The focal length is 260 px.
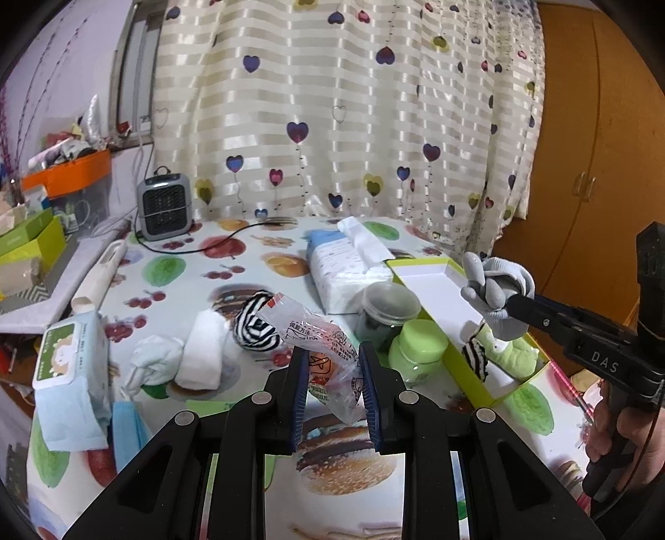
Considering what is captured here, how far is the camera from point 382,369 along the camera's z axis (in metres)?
0.094

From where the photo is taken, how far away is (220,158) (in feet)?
1.786

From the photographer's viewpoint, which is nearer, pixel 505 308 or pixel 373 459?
pixel 505 308

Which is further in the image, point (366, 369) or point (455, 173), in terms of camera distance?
point (455, 173)

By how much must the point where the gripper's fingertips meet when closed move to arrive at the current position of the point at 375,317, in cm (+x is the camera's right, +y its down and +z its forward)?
(4.7, 0.3, 14.1)

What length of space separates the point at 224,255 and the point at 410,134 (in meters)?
0.622

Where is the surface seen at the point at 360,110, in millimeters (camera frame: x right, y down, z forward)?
(79, -480, 598)

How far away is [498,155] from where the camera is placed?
0.759 m

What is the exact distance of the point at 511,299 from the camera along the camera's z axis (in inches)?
6.31

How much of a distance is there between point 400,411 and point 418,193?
2.916 feet

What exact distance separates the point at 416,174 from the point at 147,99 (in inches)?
36.40

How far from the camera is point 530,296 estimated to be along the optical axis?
0.508 ft

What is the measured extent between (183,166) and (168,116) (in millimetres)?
141

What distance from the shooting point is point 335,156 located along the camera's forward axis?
65.8 cm

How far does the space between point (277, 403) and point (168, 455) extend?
41 mm

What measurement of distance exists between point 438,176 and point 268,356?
839 mm

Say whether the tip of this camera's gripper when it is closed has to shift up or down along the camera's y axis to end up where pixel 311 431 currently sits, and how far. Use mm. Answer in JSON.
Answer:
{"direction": "down", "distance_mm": 102}

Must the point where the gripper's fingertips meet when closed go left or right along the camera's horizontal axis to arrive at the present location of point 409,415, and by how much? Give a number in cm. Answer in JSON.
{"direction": "right", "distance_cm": 2.4}

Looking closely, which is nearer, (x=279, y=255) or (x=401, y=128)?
(x=279, y=255)

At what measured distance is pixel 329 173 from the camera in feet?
2.269

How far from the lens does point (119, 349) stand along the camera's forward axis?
22.7 centimetres

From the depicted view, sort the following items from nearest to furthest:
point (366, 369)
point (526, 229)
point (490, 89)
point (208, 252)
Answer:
point (366, 369)
point (208, 252)
point (490, 89)
point (526, 229)

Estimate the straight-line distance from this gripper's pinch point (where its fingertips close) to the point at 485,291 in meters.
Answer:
0.130

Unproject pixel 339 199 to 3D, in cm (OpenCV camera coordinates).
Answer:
(2.4, -24.8, 74.3)

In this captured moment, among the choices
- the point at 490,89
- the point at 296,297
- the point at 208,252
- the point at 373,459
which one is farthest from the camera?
the point at 490,89

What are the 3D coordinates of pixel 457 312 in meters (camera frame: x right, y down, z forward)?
(0.202, 0.049, 0.377)

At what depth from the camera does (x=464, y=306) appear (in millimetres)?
393
